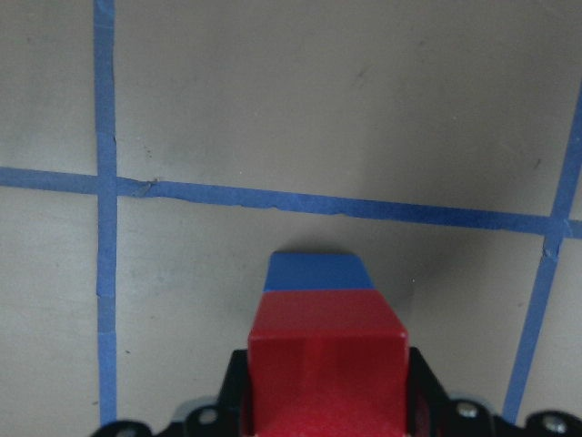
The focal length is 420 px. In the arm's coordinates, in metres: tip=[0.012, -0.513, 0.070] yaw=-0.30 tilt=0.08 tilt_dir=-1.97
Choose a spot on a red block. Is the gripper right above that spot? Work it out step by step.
Red block: pixel (327, 350)
Spot straight below the gripper: (324, 373)
Gap right in the image ≈ 0.000 m
Gap up in the image ≈ 0.021 m
Image right, in the arm's axes = (cos(yaw), sin(yaw)) = (cos(-0.30), sin(-0.30)) = (0.955, -0.296)
Image up, in the arm's axes = (-sin(yaw), cos(yaw)) = (0.296, 0.955)
Move = gap right × image right + gap up × image up = 0.000 × (0.955, -0.296) + 0.021 × (0.296, 0.955) = (0.006, 0.020) m
Target = tip + move = (0.012, -0.513) + (0.006, 0.020) = (0.018, -0.493) m
Distance to move = √(0.006² + 0.020²) = 0.021 m
Lined up (within 0.02 m)? 0.021 ≥ 0.02, so no
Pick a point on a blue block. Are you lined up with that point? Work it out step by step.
Blue block: pixel (317, 271)
Spot straight below the gripper: (324, 373)
Gap right in the image ≈ 0.000 m
Gap up in the image ≈ 0.026 m
Image right, in the arm's axes = (cos(yaw), sin(yaw)) = (cos(-0.30), sin(-0.30)) = (0.955, -0.296)
Image up, in the arm's axes = (-sin(yaw), cos(yaw)) = (0.296, 0.955)
Move = gap right × image right + gap up × image up = 0.000 × (0.955, -0.296) + 0.026 × (0.296, 0.955) = (0.008, 0.025) m
Target = tip + move = (0.012, -0.513) + (0.008, 0.025) = (0.020, -0.488) m
Distance to move = √(0.008² + 0.025²) = 0.026 m
Lined up (within 0.02 m)? 0.026 ≥ 0.02, so no
